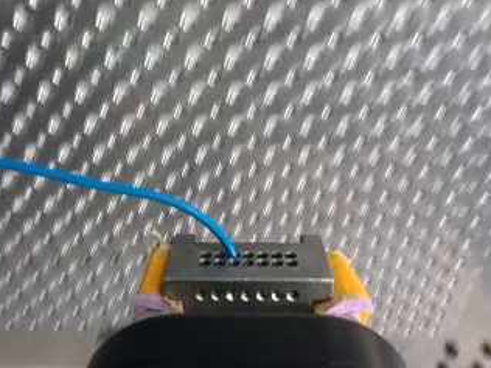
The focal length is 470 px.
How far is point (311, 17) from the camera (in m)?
0.220
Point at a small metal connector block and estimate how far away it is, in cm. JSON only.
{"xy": [271, 280], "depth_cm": 12.6}
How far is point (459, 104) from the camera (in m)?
0.245
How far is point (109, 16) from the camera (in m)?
0.223
